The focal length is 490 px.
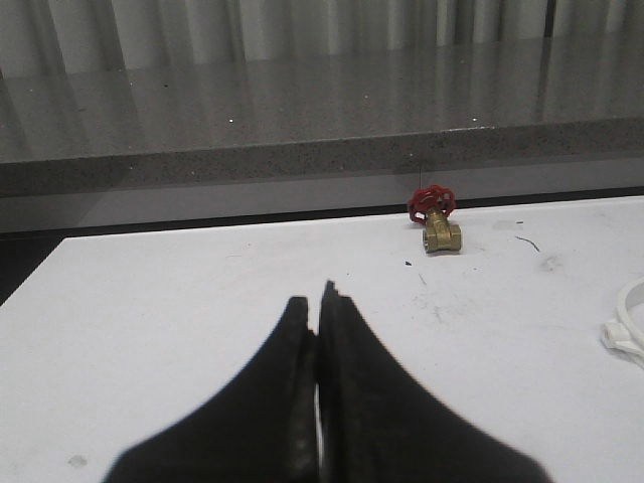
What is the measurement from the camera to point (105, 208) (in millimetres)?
580

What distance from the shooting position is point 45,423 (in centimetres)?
33.3

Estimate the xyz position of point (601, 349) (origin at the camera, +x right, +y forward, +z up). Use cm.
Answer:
(19.9, 35.7, -9.4)

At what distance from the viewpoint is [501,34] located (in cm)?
113.0

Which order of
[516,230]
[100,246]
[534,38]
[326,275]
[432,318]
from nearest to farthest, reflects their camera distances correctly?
[432,318] → [326,275] → [516,230] → [100,246] → [534,38]

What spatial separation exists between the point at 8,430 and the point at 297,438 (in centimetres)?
35.0

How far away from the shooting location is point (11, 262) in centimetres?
54.3

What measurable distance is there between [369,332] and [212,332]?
1.073 feet

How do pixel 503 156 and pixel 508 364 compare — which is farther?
pixel 503 156

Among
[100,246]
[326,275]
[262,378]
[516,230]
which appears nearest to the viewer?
[262,378]

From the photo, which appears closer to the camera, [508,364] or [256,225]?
[508,364]

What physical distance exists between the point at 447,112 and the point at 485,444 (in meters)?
0.580

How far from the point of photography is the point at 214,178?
562 mm

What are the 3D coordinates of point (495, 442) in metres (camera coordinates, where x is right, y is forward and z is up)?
(0.022, 0.064, -0.029)

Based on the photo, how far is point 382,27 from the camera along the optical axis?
1.116 meters

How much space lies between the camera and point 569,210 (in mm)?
554

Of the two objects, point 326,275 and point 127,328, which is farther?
point 326,275

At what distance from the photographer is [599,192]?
0.575 metres

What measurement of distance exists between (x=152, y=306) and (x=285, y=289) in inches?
4.72

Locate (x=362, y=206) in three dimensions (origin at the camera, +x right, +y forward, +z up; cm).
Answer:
(4.7, 58.5, 1.5)

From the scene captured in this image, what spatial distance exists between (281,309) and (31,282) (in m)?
0.266

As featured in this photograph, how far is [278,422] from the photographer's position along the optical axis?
69 millimetres

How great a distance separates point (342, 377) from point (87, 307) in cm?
43.2
